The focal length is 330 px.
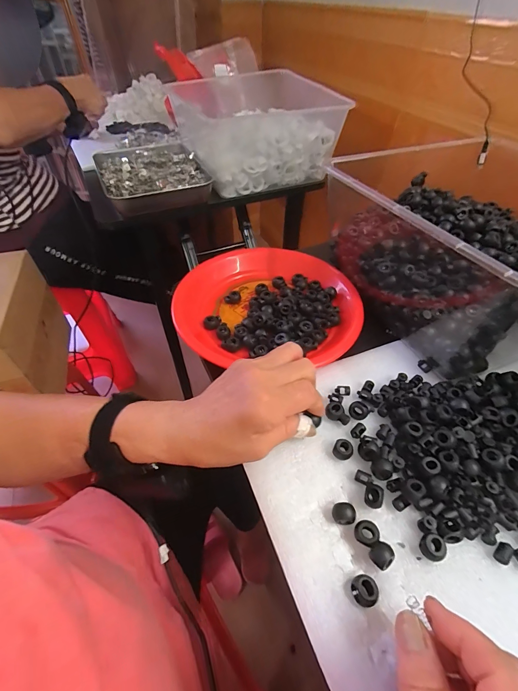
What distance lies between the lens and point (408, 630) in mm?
180

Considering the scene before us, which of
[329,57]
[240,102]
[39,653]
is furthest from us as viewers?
[329,57]

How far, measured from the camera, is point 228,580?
0.820 m

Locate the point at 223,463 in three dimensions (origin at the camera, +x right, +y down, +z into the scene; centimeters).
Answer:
(-2.7, 9.1, 25.2)

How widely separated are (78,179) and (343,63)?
103.1 cm

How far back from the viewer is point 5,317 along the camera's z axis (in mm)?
520

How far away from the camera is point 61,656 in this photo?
0.189 m

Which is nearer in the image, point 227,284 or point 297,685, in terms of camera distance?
point 227,284

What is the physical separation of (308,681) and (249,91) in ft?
4.465

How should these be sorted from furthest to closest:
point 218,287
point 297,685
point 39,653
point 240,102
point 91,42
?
point 91,42
point 240,102
point 297,685
point 218,287
point 39,653

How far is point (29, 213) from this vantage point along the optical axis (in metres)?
0.775

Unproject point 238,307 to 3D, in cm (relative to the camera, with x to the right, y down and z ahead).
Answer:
(-2.7, -5.0, 42.7)

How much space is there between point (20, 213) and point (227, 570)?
100.2 centimetres

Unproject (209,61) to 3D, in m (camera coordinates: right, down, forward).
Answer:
(-0.124, -0.715, 0.820)

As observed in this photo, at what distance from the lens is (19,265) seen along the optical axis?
62.5 centimetres

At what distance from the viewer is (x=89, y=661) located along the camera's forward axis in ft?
0.663

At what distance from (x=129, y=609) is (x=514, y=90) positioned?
0.977 metres

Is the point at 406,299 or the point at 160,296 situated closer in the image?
the point at 406,299

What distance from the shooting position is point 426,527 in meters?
0.245

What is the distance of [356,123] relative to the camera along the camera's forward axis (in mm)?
1039

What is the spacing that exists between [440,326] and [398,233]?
0.126 m

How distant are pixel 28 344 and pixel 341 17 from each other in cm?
118.0

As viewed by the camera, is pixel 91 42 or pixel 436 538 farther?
pixel 91 42
